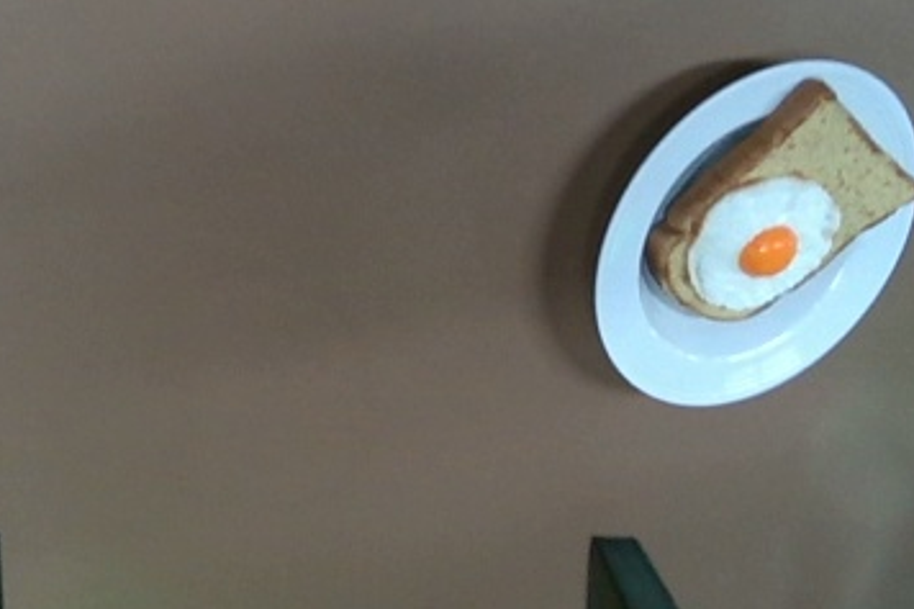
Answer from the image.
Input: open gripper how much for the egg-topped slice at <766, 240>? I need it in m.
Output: Roughly 0.089 m
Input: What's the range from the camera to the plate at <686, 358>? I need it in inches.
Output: Roughly 23.6 in
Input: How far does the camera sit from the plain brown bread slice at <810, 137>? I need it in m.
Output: Roughly 0.532 m
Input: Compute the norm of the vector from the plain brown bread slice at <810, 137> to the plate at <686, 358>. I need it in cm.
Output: Roughly 15.1 cm
